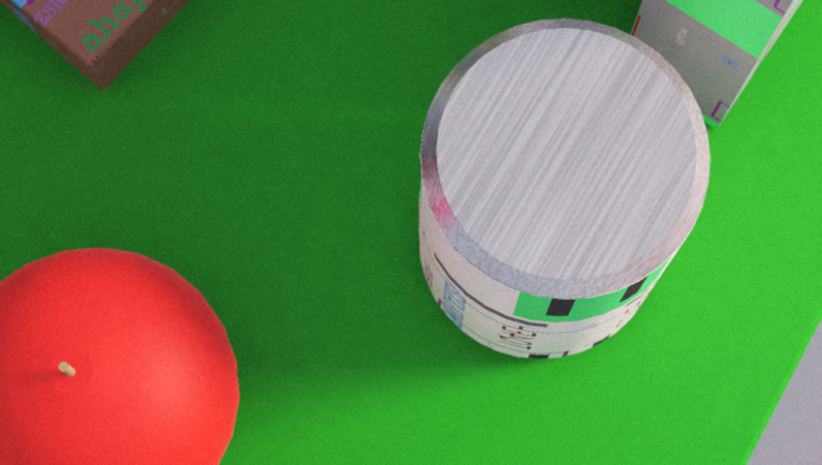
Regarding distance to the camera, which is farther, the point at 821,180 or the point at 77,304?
the point at 821,180

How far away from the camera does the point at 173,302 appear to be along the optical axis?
0.507m

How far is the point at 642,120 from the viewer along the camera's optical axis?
1.535 ft

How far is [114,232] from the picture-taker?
57.4 cm

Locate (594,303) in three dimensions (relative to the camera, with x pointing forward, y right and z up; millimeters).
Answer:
(474, 47, -18)

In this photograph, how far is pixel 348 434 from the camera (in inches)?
22.07

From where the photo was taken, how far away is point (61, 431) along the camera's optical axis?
48.7 centimetres

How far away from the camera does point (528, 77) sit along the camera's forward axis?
47.0 cm

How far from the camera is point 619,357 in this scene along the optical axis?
1.856ft

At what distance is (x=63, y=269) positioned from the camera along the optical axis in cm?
50.6

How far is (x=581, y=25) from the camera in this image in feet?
1.558

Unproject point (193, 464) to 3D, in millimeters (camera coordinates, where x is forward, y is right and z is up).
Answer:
(506, -60, -64)

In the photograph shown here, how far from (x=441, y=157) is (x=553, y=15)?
139 mm

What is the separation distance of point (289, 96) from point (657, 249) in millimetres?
165

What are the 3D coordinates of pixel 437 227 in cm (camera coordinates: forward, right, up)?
(47.1, 0.7, 0.1)

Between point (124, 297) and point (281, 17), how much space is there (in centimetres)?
13.0

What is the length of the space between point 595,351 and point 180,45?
0.537 ft

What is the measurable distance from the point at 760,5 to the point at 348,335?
6.62 inches

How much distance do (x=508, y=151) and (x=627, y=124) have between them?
0.031 metres

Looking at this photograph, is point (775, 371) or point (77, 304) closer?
point (77, 304)

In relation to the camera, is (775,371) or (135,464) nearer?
(135,464)
